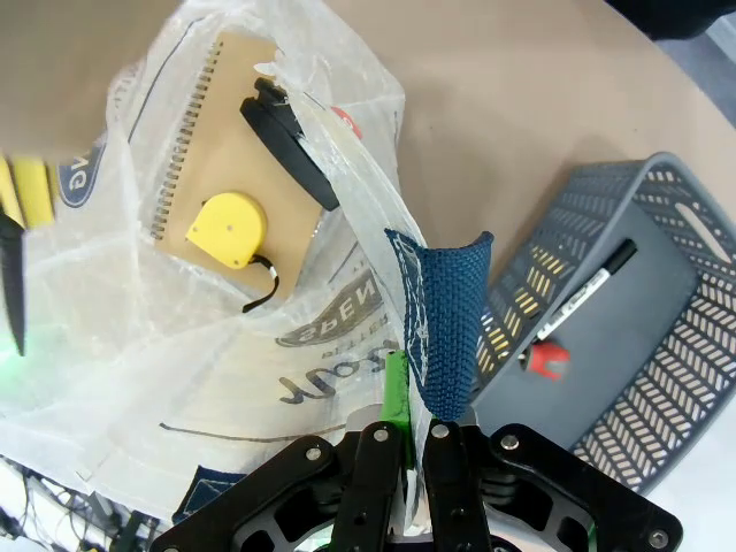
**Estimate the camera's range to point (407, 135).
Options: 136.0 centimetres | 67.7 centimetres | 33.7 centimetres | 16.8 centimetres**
33.7 centimetres

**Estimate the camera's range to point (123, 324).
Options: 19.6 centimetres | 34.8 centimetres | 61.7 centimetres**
34.8 centimetres

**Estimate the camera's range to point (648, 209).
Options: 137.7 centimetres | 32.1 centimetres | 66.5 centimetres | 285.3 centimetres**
32.1 centimetres

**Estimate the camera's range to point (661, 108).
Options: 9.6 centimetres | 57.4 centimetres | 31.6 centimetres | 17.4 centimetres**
31.6 centimetres

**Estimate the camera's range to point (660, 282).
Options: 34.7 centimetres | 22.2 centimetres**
34.7 centimetres

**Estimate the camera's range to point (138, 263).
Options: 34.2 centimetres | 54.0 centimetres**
34.2 centimetres

